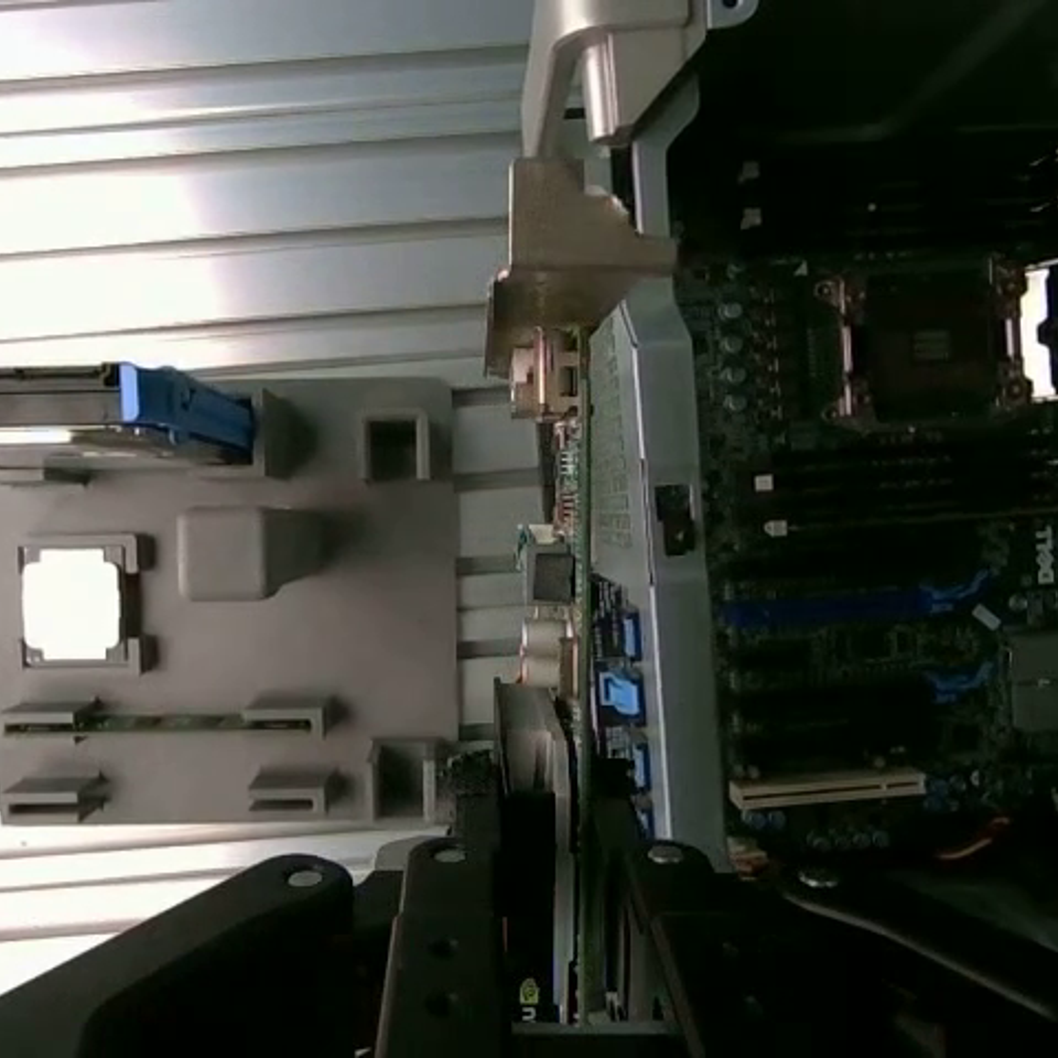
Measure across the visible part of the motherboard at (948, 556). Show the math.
Physical size ≈ 31.3 cm
Edge pixels: (935, 151), (958, 851)
Apparent size = √((958 - 935)² + (851 - 151)²) = 700 px
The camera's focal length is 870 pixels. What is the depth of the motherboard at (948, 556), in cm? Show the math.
Distance = focal length × physical size / apparent size = 870 × 31.3 / 700 = 38.9 cm
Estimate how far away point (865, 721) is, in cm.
39.7
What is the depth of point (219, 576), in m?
0.265
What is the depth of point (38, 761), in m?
0.404
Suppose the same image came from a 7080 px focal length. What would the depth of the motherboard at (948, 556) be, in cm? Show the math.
Distance = focal length × physical size / apparent size = 7080 × 31.3 / 700 = 316.6 cm
